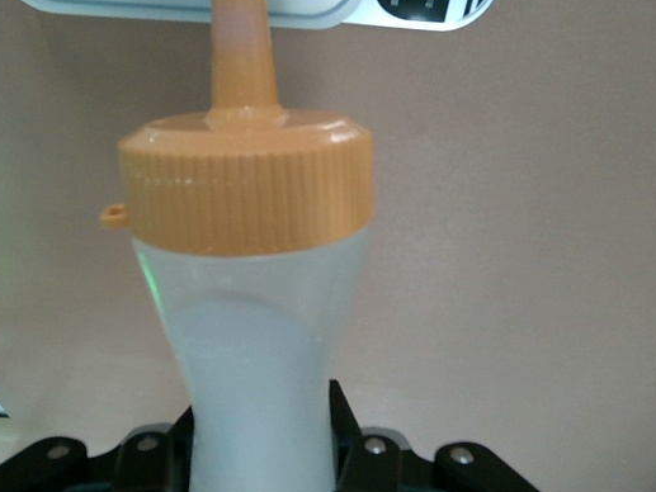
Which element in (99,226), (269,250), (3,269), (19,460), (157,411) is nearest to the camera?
(269,250)

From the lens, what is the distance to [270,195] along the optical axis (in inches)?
3.19

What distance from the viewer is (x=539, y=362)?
1.392 ft

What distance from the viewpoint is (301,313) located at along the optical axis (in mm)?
96

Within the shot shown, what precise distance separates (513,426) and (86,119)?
47.9 centimetres

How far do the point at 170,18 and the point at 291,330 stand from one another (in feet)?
0.511

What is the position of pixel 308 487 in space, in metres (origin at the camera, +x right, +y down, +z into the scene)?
(-0.005, 0.057, 0.118)

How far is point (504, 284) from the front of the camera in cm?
35.5

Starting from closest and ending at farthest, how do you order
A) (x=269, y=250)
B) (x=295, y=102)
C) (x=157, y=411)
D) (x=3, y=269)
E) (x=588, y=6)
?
(x=269, y=250) < (x=588, y=6) < (x=295, y=102) < (x=3, y=269) < (x=157, y=411)

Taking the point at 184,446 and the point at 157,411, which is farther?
the point at 157,411

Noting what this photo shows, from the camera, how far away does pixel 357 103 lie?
0.255 m

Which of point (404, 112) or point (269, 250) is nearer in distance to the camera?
point (269, 250)

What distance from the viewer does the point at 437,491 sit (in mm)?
108

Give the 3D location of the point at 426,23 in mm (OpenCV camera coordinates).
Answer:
(42, -94, 204)

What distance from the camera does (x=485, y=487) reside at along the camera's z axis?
0.102m

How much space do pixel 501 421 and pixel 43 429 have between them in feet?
1.746

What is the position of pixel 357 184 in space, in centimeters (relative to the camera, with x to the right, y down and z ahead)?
(1.5, -3.3, 25.9)

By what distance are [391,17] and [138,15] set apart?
0.104m

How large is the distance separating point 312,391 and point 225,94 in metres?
0.067

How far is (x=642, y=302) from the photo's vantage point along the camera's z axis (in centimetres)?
36.1

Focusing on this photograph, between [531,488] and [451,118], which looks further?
[451,118]

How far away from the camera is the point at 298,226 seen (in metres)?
0.084

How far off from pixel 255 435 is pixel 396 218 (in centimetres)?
22.0
